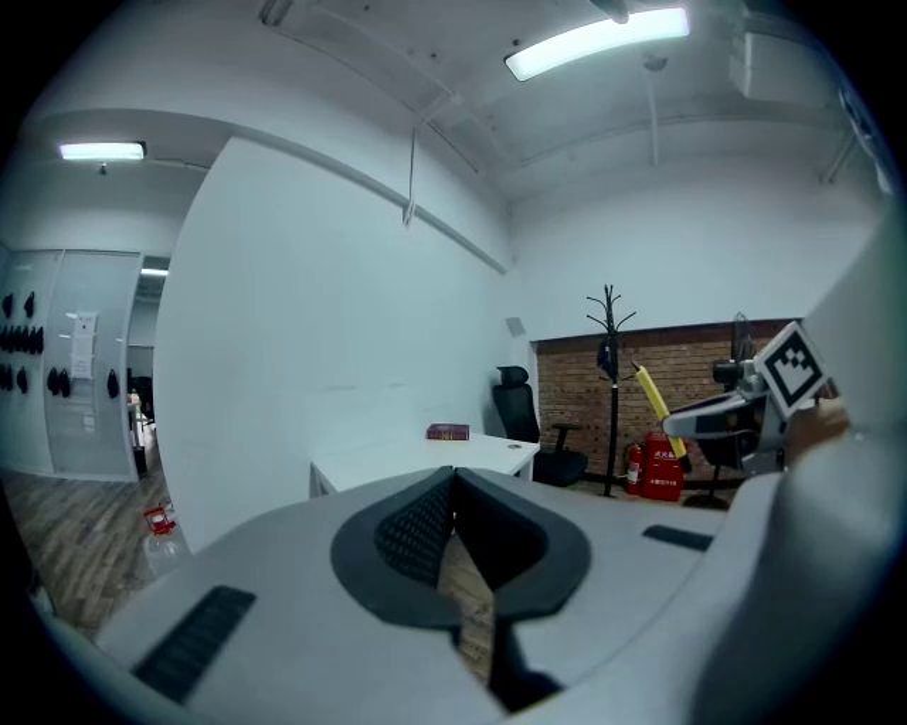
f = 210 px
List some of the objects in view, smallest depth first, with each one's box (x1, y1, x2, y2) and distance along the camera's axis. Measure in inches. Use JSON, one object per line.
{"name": "dark red box", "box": [427, 423, 469, 440], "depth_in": 43.4}
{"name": "black coat rack", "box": [587, 285, 636, 497], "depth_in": 57.6}
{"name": "red fire extinguisher", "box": [626, 443, 645, 496], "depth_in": 58.1}
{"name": "black office chair", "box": [493, 367, 588, 487], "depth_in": 67.3}

